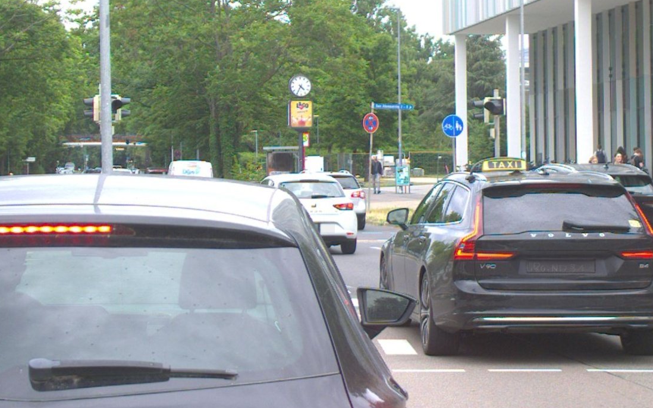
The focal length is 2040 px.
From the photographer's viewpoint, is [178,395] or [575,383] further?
[575,383]

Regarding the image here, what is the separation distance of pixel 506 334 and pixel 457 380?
547mm

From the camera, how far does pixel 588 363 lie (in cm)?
1561

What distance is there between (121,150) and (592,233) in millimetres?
27938

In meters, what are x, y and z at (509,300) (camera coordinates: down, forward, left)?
(0.68, 14.57, -1.30)

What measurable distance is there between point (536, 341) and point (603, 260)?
89 cm

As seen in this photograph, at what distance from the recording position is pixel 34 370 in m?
4.12

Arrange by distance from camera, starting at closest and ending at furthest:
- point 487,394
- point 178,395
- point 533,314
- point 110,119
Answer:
point 178,395 → point 487,394 → point 533,314 → point 110,119

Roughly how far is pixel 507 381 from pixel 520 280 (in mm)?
740

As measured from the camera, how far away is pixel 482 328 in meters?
14.7

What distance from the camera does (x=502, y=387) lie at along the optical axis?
542 inches

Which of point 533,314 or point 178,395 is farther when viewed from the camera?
point 533,314

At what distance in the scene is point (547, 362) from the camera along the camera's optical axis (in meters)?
15.7

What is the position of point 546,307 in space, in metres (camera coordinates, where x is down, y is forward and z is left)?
(0.73, 14.45, -1.56)

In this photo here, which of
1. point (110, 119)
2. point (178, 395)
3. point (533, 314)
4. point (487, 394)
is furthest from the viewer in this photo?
point (110, 119)

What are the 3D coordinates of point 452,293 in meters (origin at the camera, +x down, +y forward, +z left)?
(0.67, 15.47, -0.96)

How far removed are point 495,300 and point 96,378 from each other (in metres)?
10.6

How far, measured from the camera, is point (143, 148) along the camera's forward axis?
4180cm

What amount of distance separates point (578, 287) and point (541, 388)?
1091 millimetres

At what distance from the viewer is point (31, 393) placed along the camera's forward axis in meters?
4.10

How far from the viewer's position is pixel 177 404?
4167 millimetres

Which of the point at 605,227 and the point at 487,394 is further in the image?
the point at 605,227

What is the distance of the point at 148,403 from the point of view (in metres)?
4.21
